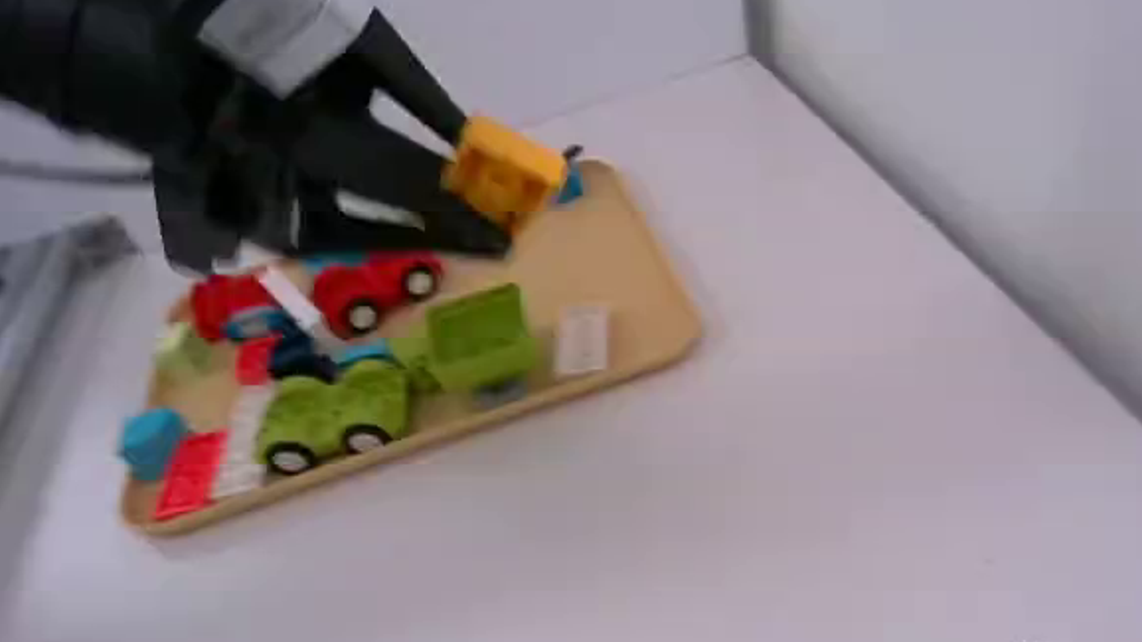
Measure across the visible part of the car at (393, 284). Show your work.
Actual size ≈ 9.4 cm
Edges: (318, 309), (444, 268)
Size in pixels = sqrt((444 - 318)^2 + (309 - 268)^2) = 133 px
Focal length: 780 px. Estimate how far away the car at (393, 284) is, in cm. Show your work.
Depth = focal length * actual size / size in pixels = 780 * 9.4 / 133 = 55.1 cm
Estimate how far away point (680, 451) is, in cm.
43.7
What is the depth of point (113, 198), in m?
0.70
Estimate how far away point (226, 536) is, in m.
0.46
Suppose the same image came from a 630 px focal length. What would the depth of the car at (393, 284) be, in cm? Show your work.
Depth = focal length * actual size / size in pixels = 630 * 9.4 / 133 = 44.5 cm
